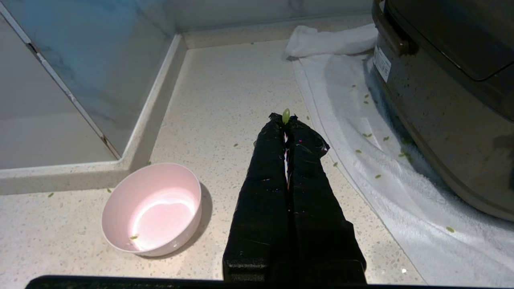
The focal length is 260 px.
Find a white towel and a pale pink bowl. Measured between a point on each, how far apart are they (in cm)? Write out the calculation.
White towel: at (463, 257), depth ≈ 27.2 cm
Pale pink bowl: at (152, 210), depth ≈ 35.0 cm
Offset across the image ≈ 36.2 cm
Depth offset = 35.0 - 27.2 = 7.8 cm
Distance = √(offset across the image² + depth offset²) = √(36.2² + 7.8²) = 37.0 cm
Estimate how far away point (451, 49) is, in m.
0.24
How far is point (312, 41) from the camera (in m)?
0.55
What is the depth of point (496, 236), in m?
0.28
